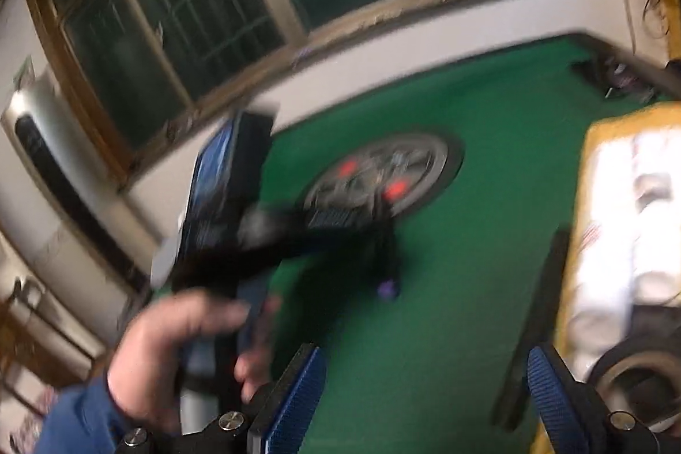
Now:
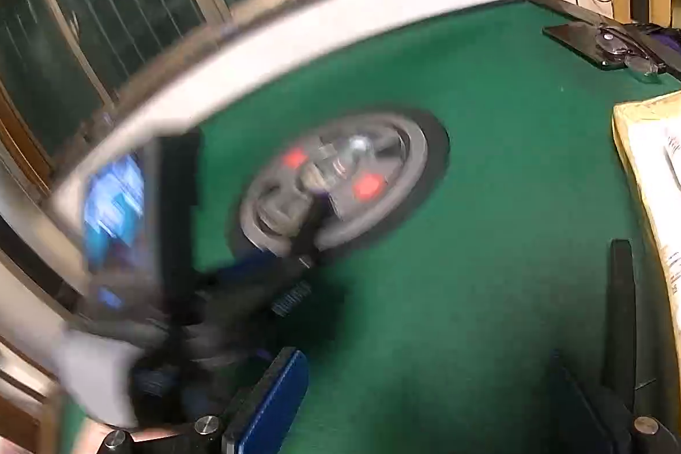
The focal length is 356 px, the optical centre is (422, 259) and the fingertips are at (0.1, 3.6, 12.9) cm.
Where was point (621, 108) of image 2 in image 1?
[597, 123]
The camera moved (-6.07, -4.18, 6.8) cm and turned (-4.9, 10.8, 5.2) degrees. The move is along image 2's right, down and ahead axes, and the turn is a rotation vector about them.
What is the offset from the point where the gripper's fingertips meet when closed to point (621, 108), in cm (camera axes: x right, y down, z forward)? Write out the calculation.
Same point in image 1: (597, 123)
Lens distortion: too large to triangulate
Estimated depth: about 22.8 cm
Right of the camera: about 15.6 cm
Down from the camera: about -11.8 cm
From the fingertips = (right, down, depth) - fingertips = (15.6, -11.8, 22.8) - (0.1, 3.6, 12.9) = (15.5, -15.4, 9.9) cm
Would the fingertips close on that exact spot? no
